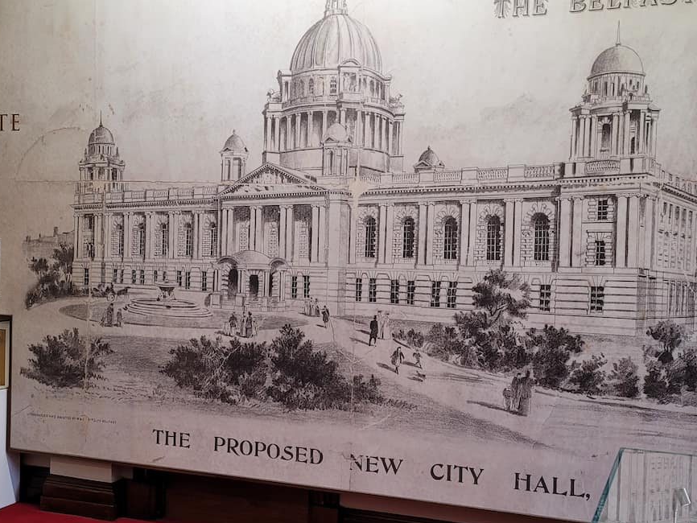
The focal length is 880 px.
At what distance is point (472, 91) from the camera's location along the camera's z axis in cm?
487

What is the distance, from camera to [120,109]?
18.7ft

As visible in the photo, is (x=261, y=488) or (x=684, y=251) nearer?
(x=684, y=251)

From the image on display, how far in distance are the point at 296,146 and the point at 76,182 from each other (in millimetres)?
1606

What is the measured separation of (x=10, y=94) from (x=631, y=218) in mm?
4164

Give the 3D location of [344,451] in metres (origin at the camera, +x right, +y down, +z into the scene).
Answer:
(-0.02, 1.12, 5.13)

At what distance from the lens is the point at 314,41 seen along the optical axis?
17.1 feet

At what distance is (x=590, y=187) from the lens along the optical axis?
462cm

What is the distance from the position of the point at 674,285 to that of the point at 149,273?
10.4 feet

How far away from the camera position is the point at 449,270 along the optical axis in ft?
16.1

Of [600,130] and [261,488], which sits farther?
[261,488]

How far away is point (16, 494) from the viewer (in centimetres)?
618

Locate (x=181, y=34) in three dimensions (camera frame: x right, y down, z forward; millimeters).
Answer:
(-1043, -1419, 5527)

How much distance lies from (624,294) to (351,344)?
1566 mm

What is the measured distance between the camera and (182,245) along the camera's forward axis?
18.2ft

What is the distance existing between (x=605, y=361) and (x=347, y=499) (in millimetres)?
1799

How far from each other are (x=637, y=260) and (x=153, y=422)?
124 inches

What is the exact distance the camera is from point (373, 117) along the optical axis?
5.07 metres

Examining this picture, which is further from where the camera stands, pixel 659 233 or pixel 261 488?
pixel 261 488

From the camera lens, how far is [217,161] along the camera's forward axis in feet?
17.9

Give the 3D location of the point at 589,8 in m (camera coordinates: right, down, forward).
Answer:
(1.27, -1.33, 4.63)
